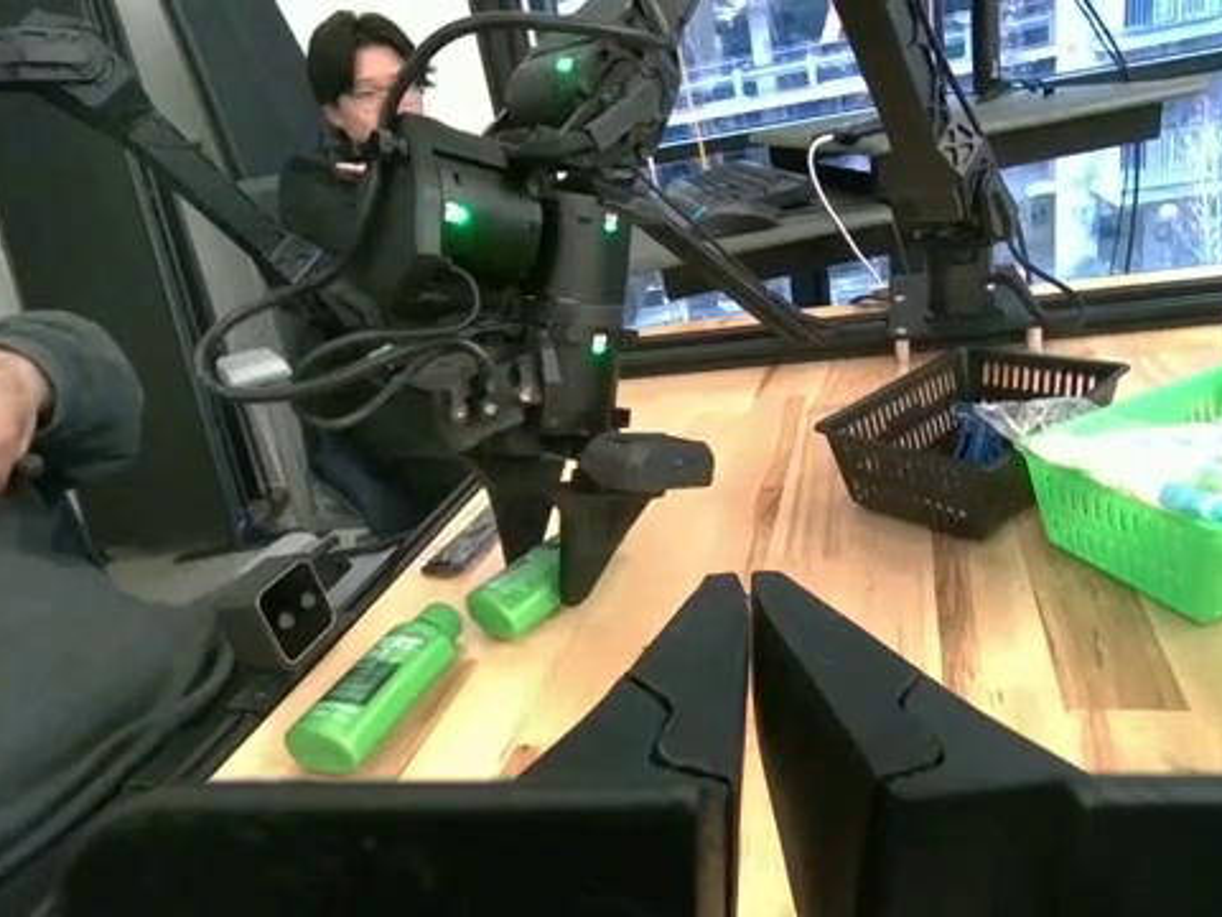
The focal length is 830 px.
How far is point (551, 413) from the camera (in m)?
0.396
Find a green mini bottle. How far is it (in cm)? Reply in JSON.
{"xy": [337, 737], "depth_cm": 34.5}
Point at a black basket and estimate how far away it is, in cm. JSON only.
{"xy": [976, 378], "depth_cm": 55.6}
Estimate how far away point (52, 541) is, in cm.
64.8
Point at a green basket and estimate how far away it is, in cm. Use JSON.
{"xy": [1202, 564], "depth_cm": 33.1}
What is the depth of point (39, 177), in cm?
246.5
